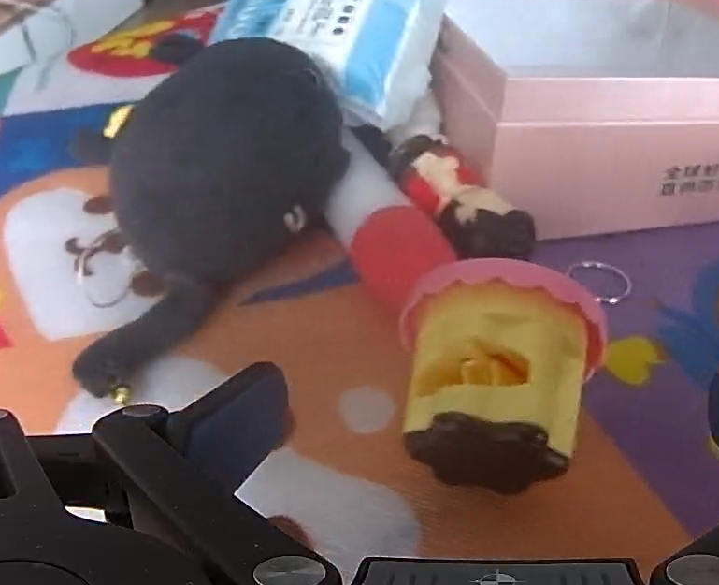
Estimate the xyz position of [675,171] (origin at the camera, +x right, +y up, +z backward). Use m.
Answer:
(0.124, 0.046, -0.253)

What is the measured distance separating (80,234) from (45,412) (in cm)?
9.7

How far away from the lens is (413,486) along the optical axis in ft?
0.594

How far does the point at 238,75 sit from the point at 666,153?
6.39 inches

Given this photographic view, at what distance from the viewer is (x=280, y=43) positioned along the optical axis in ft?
0.745

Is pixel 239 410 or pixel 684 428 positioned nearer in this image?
pixel 239 410

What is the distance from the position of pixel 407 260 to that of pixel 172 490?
147 mm

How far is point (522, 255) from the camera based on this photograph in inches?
8.97

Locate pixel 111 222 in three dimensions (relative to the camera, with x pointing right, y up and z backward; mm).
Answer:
(-105, 26, -282)

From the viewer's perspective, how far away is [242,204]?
210mm

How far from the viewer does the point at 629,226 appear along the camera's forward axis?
26.8cm

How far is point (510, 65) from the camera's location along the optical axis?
15.83 inches

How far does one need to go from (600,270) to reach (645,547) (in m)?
0.121

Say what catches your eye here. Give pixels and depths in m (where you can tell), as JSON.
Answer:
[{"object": "yellow cupcake toy", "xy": [502, 379]}, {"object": "blue-white tissue pack", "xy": [343, 21], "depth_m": 0.249}, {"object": "metal key ring", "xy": [601, 281]}, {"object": "small doll", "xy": [459, 197], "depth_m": 0.234}, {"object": "black plush", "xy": [232, 164], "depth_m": 0.207}, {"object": "open pink box", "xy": [641, 136], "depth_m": 0.243}]

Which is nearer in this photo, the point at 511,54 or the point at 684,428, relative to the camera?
the point at 684,428

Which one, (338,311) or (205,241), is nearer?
(205,241)

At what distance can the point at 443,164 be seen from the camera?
24.3 cm

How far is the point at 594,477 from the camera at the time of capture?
0.179 meters
